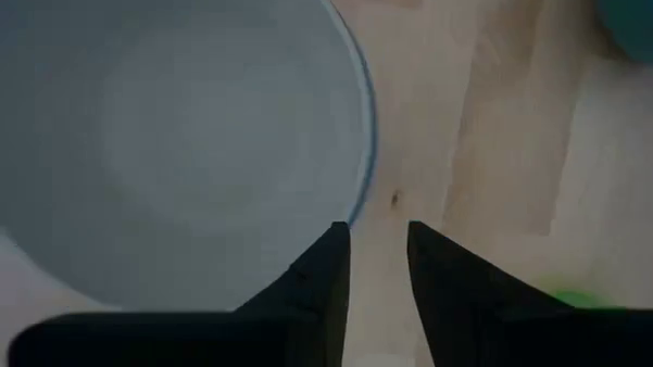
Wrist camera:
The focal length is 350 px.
**Question:** Which side edge, right or left, would the white bowl at pixel 187,115 leave the frame through if it took the shortest horizontal path out?
**Answer:** Left

**Question:** Which border of the image, right or left, is farther from the teal bowl at pixel 645,2?
**Answer:** Left

**Question:** Turning the image 90 degrees clockwise, in which half would the teal bowl at pixel 645,2 land, bottom or top?
**Answer:** Bottom

